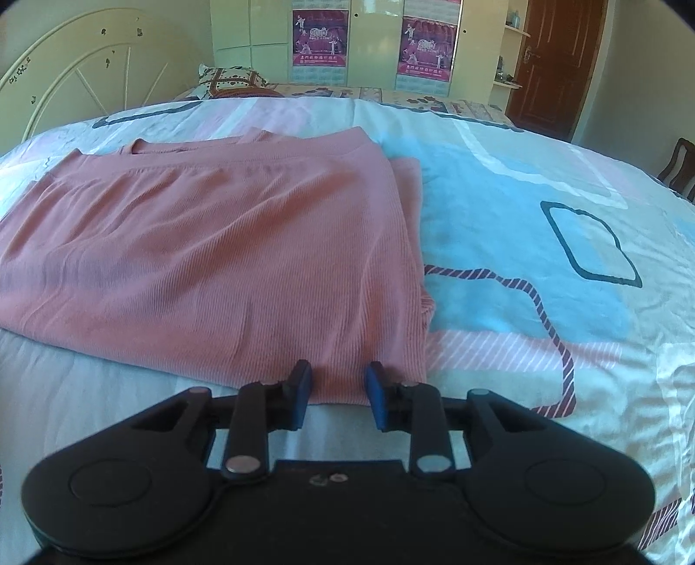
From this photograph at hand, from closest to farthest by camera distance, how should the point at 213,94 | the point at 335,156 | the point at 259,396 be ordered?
the point at 259,396, the point at 335,156, the point at 213,94

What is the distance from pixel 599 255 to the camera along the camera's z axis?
9.38 inches

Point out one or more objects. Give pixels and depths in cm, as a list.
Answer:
- patterned bedsheet (543, 261): 22.8 cm

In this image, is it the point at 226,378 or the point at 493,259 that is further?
the point at 493,259

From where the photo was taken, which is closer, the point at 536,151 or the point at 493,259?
the point at 493,259

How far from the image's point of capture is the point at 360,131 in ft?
1.021

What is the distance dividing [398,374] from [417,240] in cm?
11.2

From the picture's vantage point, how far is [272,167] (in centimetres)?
26.9

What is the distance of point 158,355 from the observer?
155 mm

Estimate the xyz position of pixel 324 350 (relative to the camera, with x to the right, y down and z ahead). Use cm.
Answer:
(-0.8, 2.5, 14.9)

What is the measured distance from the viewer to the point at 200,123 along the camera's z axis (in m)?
0.389

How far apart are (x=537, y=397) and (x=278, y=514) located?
0.526 ft

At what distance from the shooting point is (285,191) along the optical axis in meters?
0.237

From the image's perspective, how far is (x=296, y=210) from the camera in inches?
8.68

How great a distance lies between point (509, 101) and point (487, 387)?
10.424ft

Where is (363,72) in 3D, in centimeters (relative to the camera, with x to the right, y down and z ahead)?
(15.7, -161.2, 192.3)

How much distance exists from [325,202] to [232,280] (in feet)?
0.311

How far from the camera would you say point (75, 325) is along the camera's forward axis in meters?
0.162
